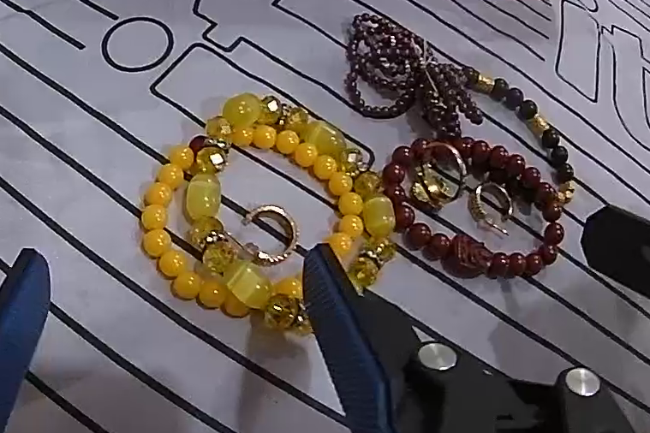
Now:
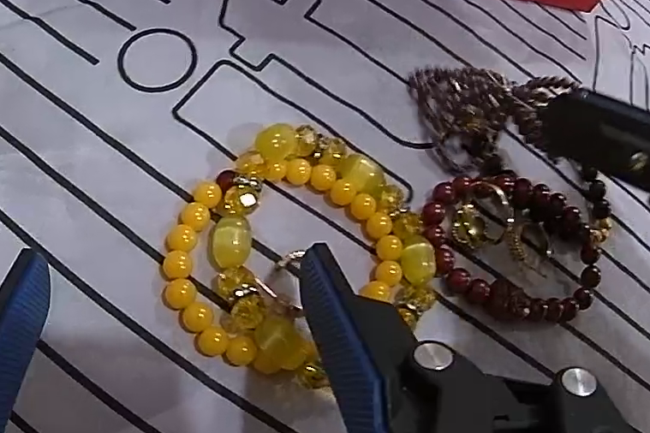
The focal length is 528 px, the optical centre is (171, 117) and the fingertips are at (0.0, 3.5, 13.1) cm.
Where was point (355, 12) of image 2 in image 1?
out of view
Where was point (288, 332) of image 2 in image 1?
[255, 276]
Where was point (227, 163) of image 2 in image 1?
[198, 129]
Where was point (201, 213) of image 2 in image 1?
[176, 173]
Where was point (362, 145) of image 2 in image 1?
[324, 114]
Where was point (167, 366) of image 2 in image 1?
[145, 309]
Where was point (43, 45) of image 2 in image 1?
[35, 34]
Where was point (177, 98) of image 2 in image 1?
[155, 76]
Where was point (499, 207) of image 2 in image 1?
[456, 167]
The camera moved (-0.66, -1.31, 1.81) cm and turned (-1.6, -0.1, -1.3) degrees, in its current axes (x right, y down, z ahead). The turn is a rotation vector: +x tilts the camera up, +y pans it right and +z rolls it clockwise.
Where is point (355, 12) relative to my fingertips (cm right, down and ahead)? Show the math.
In image 1: out of view, so can't triangulate
Depth by eye ≈ 18.8 cm
Right of the camera ≈ 7.0 cm
Down from the camera ≈ -4.0 cm
From the fingertips = (right, down, depth) - fingertips = (7.0, -4.0, 18.8) - (0.0, 3.5, 13.1) = (7.0, -7.5, 5.7) cm
Between the fingers? no
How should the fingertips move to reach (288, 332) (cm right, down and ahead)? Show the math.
In image 1: (255, 276)
Lens distortion: too large to triangulate
Depth by eye ≈ 11.8 cm
Right of the camera ≈ 2.8 cm
Down from the camera ≈ 5.2 cm
From the fingertips = (right, down, depth) - fingertips = (2.8, 5.2, 11.8) - (0.0, 3.5, 13.1) = (2.8, 1.7, -1.3) cm
Between the fingers? maybe
